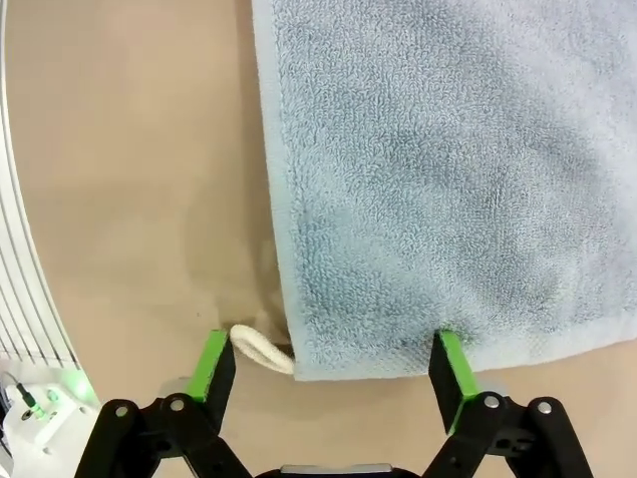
1. The small white loop tag at column 261, row 351: less than 300 mm from camera?
yes
2. What is the Euclidean distance between the towel at column 438, row 168 and point column 184, row 331? A rough figure will do.
They're about 122 mm apart.
3. Estimate how far from the lens point column 593, row 90 is. A rough figure will do.
About 105 mm from the camera.
4. What's the as-the-crow-flies distance from the small white loop tag at column 261, row 351 to point column 631, row 192? A rough figure will do.
roughly 179 mm
5. need distance point column 139, row 285 to point column 593, row 90
A rough figure will do.
Best guess: 203 mm.
6. Along the viewing direction, how far away is the towel at column 438, row 168? A rough figure will do.
I'd estimate 120 mm.
7. Is point column 296, row 420 or is point column 139, row 285 the farther one from the camera?
Point column 296, row 420, by depth.
